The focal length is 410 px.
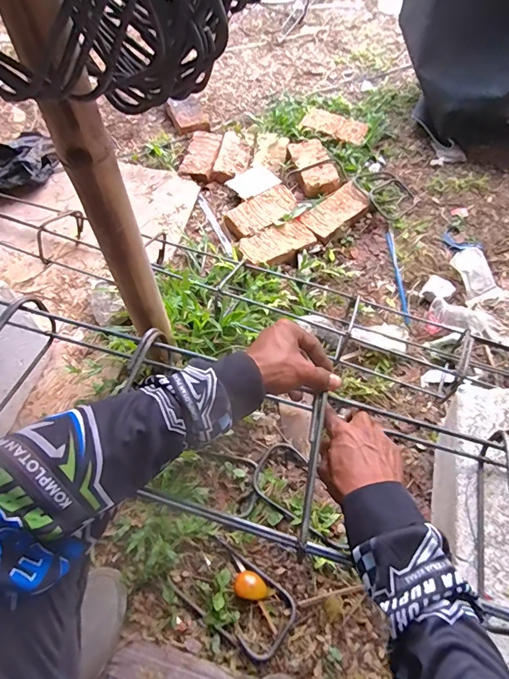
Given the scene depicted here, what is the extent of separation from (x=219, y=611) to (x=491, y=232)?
2.976 feet

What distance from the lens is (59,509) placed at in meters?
0.291

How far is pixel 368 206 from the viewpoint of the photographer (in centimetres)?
93.0

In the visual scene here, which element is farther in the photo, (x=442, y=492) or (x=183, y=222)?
(x=183, y=222)

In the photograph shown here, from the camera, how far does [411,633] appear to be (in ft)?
0.992

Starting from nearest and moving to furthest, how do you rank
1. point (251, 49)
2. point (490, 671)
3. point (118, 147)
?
1. point (490, 671)
2. point (118, 147)
3. point (251, 49)

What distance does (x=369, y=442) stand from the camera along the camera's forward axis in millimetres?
421

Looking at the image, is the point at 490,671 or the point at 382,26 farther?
the point at 382,26

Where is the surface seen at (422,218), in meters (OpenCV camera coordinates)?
(0.382, -0.277, 0.942)

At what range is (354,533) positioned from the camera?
1.203 ft

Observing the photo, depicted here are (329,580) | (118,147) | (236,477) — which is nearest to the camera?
(329,580)

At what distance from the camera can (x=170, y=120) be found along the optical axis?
1.113 metres

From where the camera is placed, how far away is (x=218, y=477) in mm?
698

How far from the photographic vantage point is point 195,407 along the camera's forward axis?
353 millimetres

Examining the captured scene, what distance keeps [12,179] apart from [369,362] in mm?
928

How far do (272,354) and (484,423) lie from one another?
32.6cm

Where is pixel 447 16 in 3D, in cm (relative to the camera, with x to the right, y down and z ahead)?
(41.1, -68.6, 87.7)

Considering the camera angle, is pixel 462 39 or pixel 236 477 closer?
pixel 236 477

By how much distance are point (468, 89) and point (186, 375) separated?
96.4 centimetres

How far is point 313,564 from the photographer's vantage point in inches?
24.82

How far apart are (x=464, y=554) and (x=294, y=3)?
1749 millimetres

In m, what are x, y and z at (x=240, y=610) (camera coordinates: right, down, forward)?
(-0.020, 0.398, 0.608)

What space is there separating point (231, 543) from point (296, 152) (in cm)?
88.4
